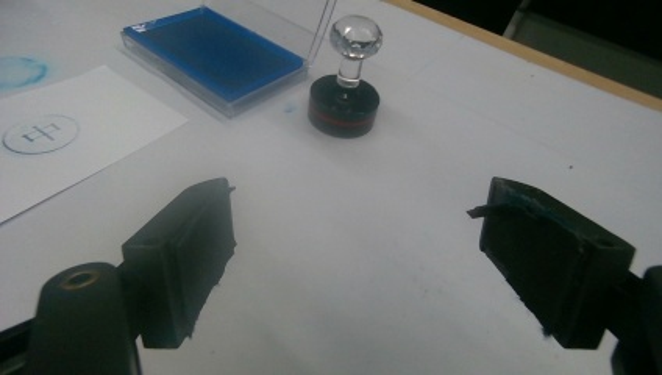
depth reading for the white paper sheet seen at 71,141 - 8.4 inches
Euclidean the spot at 189,69–the spot at 558,153 - 12.0 inches
more distant of the spot at 631,82 / the spot at 261,172 - the spot at 631,82
closer to camera (the spot at 189,69 vs the spot at 637,97) - the spot at 189,69
distance camera to the round black stamp seen at 345,96 - 9.7 inches
the white paper sheet seen at 71,141 to the round black stamp seen at 345,96 straight line - 7.2 inches
